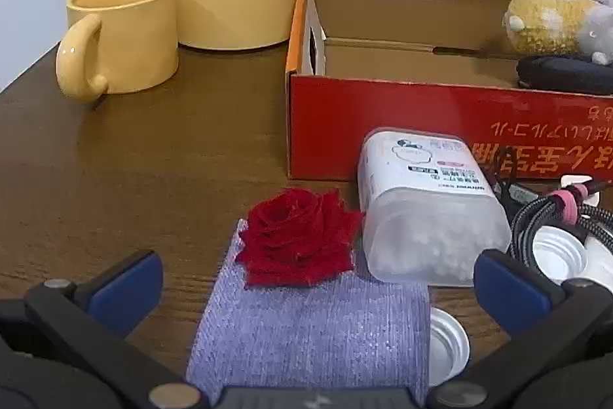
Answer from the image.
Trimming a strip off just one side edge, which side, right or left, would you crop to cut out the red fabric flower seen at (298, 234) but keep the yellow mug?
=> right
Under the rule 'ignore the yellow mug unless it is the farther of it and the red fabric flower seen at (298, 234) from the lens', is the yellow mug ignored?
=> no
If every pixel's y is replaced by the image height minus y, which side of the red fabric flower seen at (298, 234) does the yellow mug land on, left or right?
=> left
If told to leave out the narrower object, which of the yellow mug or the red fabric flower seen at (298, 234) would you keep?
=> the yellow mug
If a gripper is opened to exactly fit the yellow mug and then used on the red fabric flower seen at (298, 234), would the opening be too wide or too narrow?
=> too wide
